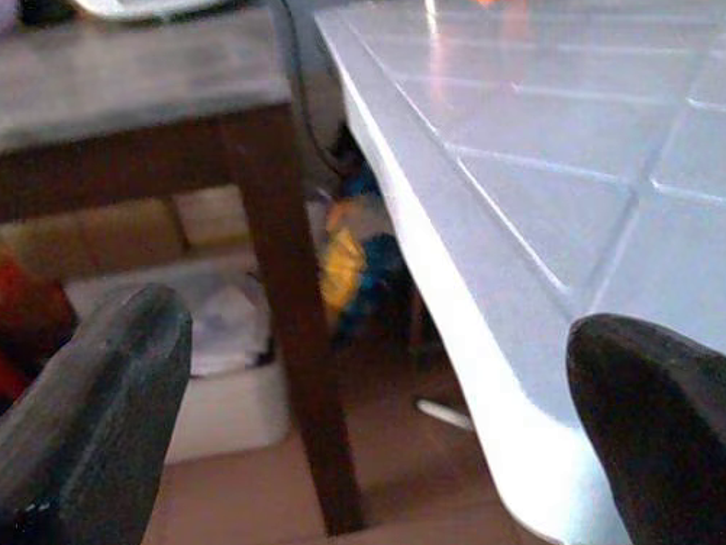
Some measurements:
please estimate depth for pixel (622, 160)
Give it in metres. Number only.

0.291

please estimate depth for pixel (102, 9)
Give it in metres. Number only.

0.787

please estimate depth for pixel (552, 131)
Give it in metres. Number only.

0.334

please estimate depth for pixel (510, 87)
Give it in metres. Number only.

0.411

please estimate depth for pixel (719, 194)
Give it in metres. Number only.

0.253

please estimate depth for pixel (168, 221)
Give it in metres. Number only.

1.075

